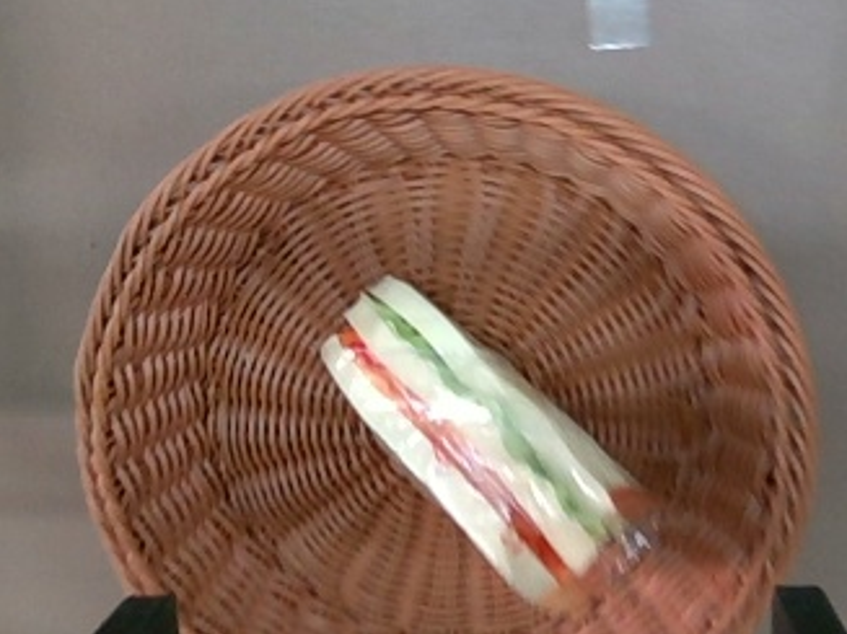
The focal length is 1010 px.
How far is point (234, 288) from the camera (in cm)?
43.5
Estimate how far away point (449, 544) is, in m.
0.453
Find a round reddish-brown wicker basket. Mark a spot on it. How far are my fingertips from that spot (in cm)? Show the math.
Where the fingertips would meet: at (469, 558), depth ≈ 16.3 cm
Round reddish-brown wicker basket: at (555, 229), depth ≈ 42.6 cm
Forward = object depth - fingertip depth = 42.6 - 16.3 = 26.3 cm
Right of the fingertips ≈ 1.7 cm
Down from the fingertips ≈ -5.6 cm
Straight-line distance = sqrt(forward^2 + right^2 + down^2) = sqrt(26.3^2 + 1.7^2 + (-5.6)^2) = 26.9 cm
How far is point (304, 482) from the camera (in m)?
0.448
